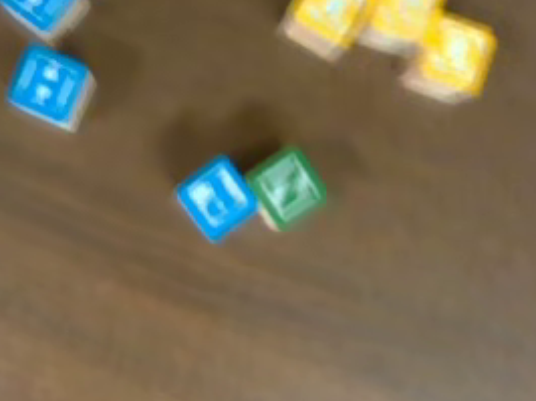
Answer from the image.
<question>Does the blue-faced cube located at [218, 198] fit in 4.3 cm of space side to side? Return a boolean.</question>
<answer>True</answer>
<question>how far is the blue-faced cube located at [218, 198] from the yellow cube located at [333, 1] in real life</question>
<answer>11.0 cm.</answer>
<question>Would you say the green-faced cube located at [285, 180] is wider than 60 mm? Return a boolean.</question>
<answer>False</answer>
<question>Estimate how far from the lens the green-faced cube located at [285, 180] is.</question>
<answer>31.8 cm.</answer>
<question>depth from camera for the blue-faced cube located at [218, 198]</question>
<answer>31.8 cm.</answer>
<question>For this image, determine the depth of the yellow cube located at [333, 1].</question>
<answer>31.5 cm.</answer>
